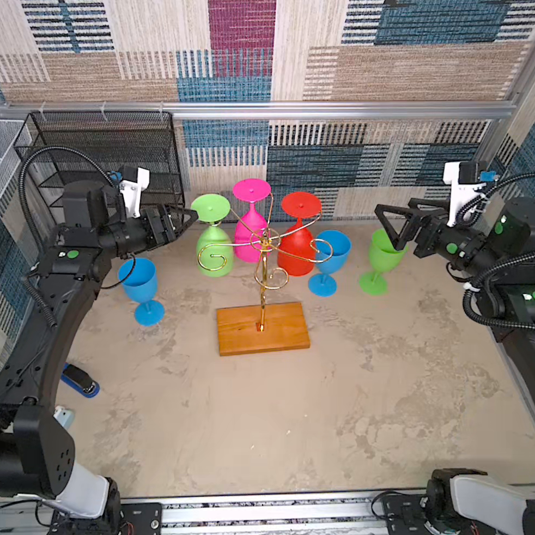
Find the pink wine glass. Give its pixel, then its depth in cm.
(252, 236), 76.8 cm
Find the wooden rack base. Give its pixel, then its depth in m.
(254, 328), 0.989 m
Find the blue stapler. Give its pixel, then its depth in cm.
(83, 383), 87.5 cm
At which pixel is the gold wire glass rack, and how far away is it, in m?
(211, 255), 0.841 m
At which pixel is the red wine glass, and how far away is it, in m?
(296, 249), 0.840 m
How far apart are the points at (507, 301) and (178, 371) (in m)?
0.67
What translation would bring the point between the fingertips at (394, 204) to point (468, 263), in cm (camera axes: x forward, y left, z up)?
-9.1, -7.3, -9.8
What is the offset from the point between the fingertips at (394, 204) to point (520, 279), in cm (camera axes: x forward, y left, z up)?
-15.1, -10.6, -11.8
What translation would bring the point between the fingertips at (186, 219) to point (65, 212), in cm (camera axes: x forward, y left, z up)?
-17.4, 15.1, -0.9
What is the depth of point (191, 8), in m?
0.80
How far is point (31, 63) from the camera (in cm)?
88.0
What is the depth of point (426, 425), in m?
0.86
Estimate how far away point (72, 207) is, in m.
0.58
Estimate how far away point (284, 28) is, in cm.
83.9
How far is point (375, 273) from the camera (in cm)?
106.4
